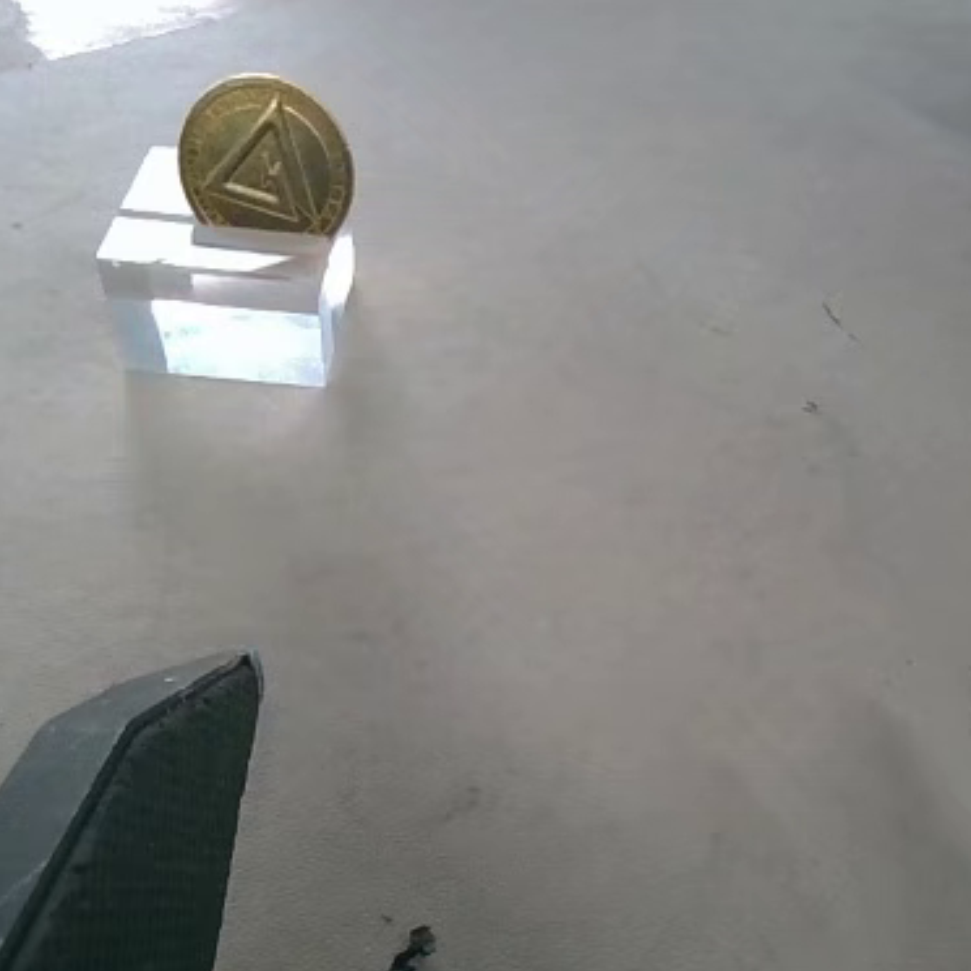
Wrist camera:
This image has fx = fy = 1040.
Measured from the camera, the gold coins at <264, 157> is 15 cm away.
